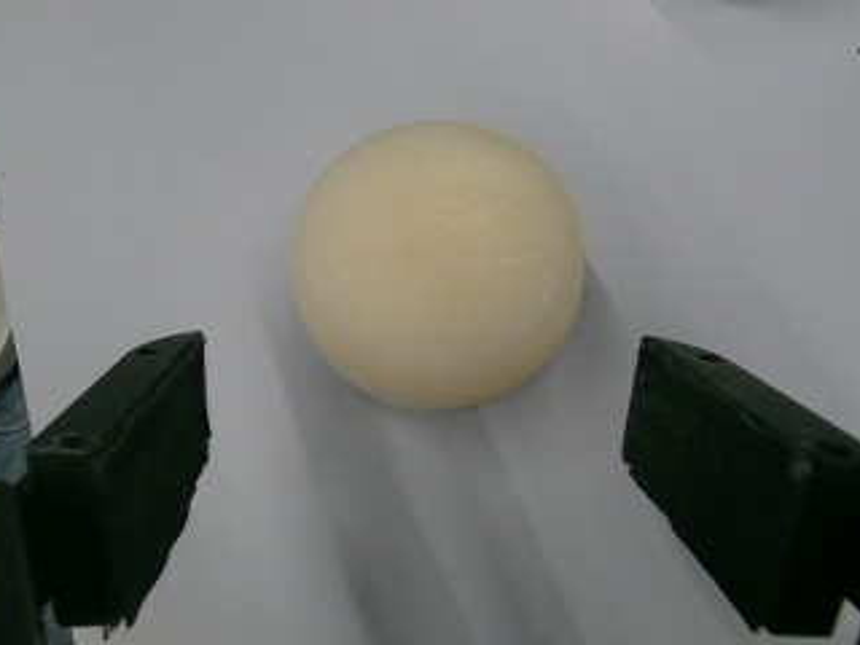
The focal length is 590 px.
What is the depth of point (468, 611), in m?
0.132
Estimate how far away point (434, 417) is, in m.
0.147
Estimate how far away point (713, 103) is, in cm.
17.0
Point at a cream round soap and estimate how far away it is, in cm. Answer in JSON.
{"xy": [442, 253], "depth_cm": 12.1}
